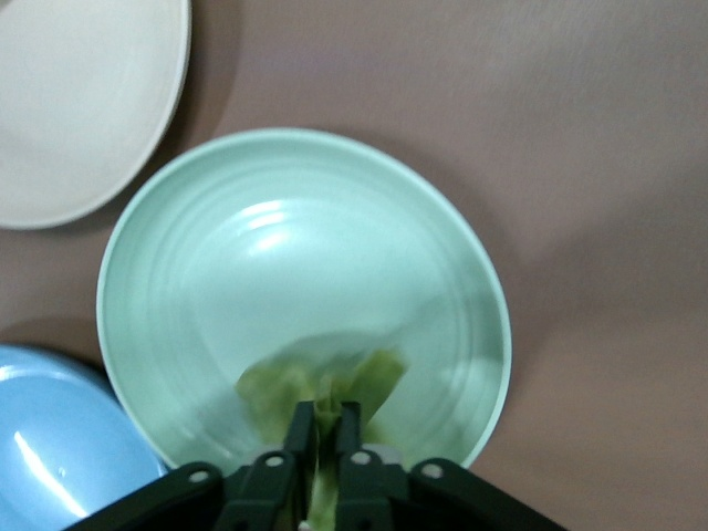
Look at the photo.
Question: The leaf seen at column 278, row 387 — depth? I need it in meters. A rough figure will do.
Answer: 0.18 m

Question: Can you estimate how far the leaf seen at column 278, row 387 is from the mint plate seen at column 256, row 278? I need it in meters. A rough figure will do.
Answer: 0.05 m

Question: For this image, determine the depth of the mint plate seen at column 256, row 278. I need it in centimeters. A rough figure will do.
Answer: 20 cm

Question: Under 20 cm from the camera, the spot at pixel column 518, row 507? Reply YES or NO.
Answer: YES

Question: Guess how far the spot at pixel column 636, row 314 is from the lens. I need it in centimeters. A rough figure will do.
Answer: 19 cm

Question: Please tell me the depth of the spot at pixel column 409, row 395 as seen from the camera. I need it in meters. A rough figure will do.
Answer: 0.20 m

